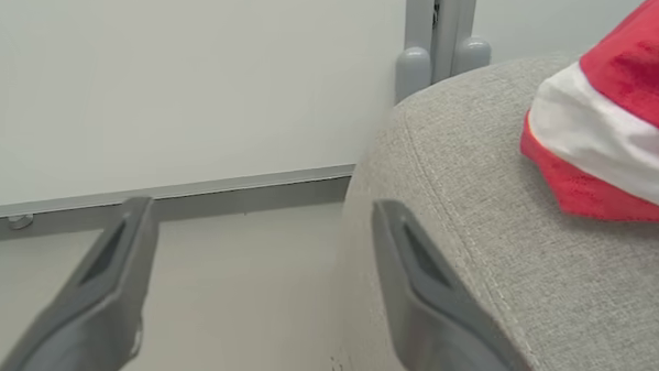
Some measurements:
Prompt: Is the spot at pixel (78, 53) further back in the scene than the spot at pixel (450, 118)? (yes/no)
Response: Yes.

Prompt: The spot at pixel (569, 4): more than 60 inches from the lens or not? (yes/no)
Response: No.

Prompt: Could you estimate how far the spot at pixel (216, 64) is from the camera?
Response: Roughly 25.6 inches.

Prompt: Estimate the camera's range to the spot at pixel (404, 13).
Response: Roughly 25.7 inches.

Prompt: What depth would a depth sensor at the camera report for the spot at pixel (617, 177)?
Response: Roughly 9.1 inches.

